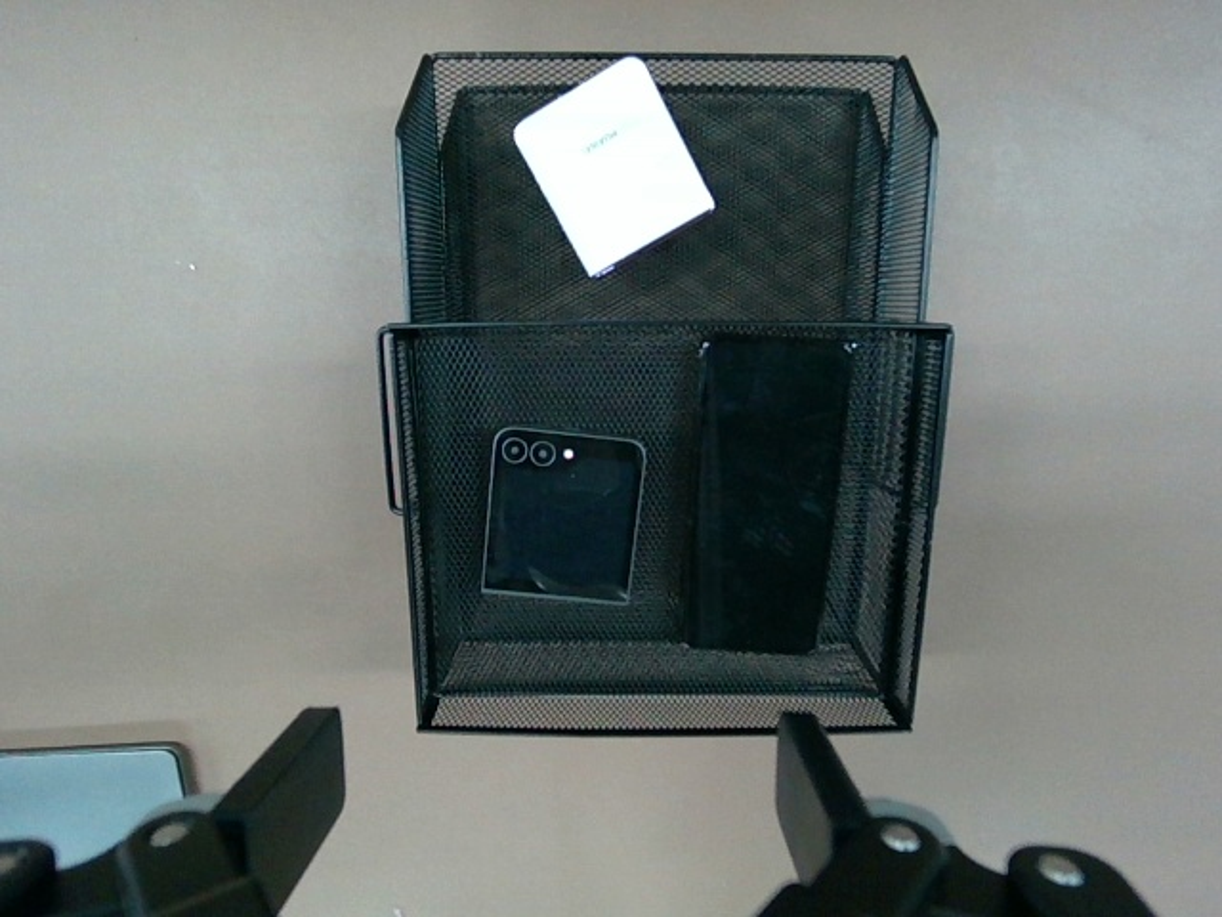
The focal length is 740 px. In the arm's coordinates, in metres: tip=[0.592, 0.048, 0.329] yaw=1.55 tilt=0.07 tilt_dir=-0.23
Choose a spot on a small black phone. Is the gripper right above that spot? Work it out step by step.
Small black phone: at (564, 512)
Spot straight below the gripper: (595, 511)
Error right in the picture ≈ -0.015 m
Error up in the picture ≈ 0.000 m
Picture right, in the arm's axes = (cos(yaw), sin(yaw)) = (cos(1.55), sin(1.55)) = (0.021, 1.000)
Picture up, in the arm's axes = (-sin(yaw), cos(yaw)) = (-1.000, 0.021)
Move = error right * picture right + error up * picture up = -0.015 * (0.021, 1.000) + 0.000 * (-1.000, 0.021) = (0.000, -0.015) m
New position = tip + move = (0.592, 0.048) + (0.000, -0.015) = (0.592, 0.033) m
Length of the move = sqrt(0.000^2 + (-0.015)^2) = 0.015 m
Lined up (within 0.02 m)? 0.015 < 0.02, so yes
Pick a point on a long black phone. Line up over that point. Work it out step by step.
Long black phone: at (770, 493)
Spot straight below the gripper: (595, 511)
Error right in the picture ≈ 0.084 m
Error up in the picture ≈ 0.009 m
Picture right, in the arm's axes = (cos(yaw), sin(yaw)) = (cos(1.55), sin(1.55)) = (0.021, 1.000)
Picture up, in the arm's axes = (-sin(yaw), cos(yaw)) = (-1.000, 0.021)
Move = error right * picture right + error up * picture up = 0.084 * (0.021, 1.000) + 0.009 * (-1.000, 0.021) = (-0.007, 0.084) m
New position = tip + move = (0.592, 0.048) + (-0.007, 0.084) = (0.585, 0.132) m
Length of the move = sqrt((-0.007)^2 + 0.084^2) = 0.084 m
Already lined up (within 0.02 m)? 0.084 >= 0.02, so no
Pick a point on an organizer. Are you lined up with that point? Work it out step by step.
Organizer: at (915, 384)
Spot straight below the gripper: (595, 511)
Error right in the picture ≈ 0.153 m
Error up in the picture ≈ 0.059 m
Picture right, in the arm's axes = (cos(yaw), sin(yaw)) = (cos(1.55), sin(1.55)) = (0.021, 1.000)
Picture up, in the arm's axes = (-sin(yaw), cos(yaw)) = (-1.000, 0.021)
Move = error right * picture right + error up * picture up = 0.153 * (0.021, 1.000) + 0.059 * (-1.000, 0.021) = (-0.056, 0.154) m
New position = tip + move = (0.592, 0.048) + (-0.056, 0.154) = (0.536, 0.202) m
Length of the move = sqrt((-0.056)^2 + 0.154^2) = 0.164 m
Lined up (within 0.02 m)? 0.164 >= 0.02, so no
